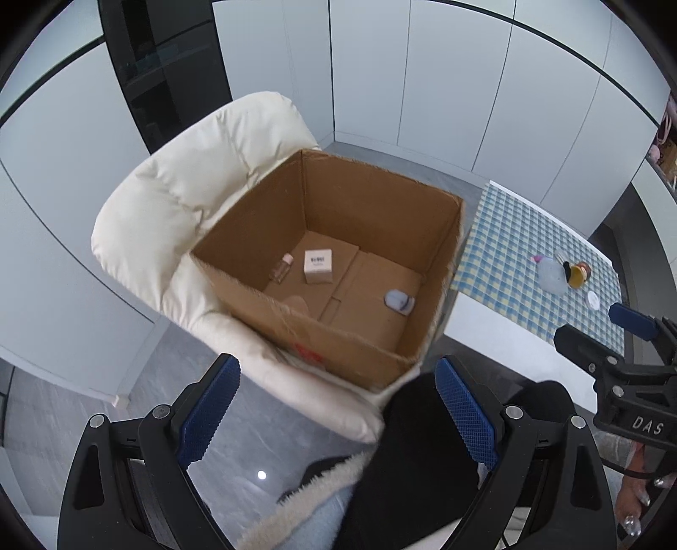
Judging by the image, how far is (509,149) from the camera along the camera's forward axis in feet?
3.381

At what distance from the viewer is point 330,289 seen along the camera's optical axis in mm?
518

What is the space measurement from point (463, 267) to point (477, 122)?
1073mm

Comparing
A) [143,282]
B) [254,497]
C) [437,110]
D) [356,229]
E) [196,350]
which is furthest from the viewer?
[437,110]

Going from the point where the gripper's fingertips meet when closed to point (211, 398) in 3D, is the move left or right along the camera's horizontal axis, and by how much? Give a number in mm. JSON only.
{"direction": "left", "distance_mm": 43}

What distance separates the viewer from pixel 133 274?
0.307 meters

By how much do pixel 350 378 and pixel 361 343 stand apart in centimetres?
17.3

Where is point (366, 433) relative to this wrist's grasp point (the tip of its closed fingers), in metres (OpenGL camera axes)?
(0.041, -0.157, -0.171)

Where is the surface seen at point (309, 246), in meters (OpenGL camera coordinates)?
(-0.058, 0.090, -0.576)

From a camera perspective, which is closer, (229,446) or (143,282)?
(143,282)

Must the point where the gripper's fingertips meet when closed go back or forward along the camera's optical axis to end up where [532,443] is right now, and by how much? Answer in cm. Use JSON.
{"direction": "back", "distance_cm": 8.3}

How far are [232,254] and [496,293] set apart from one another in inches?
19.95

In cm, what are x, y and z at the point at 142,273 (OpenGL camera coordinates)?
(-29.4, 2.0, -31.8)

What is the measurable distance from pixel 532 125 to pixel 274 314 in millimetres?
1456

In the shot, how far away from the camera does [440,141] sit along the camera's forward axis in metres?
1.239

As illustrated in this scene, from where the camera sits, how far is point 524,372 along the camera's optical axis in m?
0.385

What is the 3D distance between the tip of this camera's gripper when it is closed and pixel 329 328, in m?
0.115

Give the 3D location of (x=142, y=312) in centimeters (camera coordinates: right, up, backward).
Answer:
(-73.4, -9.9, -79.1)

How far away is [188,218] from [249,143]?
199 mm

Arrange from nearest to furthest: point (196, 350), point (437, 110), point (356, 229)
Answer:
point (356, 229), point (196, 350), point (437, 110)

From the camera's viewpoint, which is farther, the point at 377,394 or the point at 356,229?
the point at 356,229

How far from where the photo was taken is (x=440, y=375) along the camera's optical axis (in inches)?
4.06

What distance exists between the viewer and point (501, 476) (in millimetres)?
40

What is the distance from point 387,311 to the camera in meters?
0.496

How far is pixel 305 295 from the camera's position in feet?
1.681

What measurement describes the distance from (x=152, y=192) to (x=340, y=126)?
1.482 metres

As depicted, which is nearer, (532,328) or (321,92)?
(532,328)
